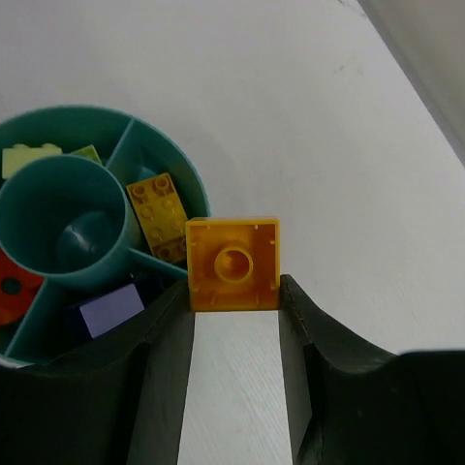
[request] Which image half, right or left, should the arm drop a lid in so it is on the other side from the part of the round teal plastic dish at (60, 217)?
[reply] Right
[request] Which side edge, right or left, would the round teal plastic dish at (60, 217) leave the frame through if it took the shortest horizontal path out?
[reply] Left
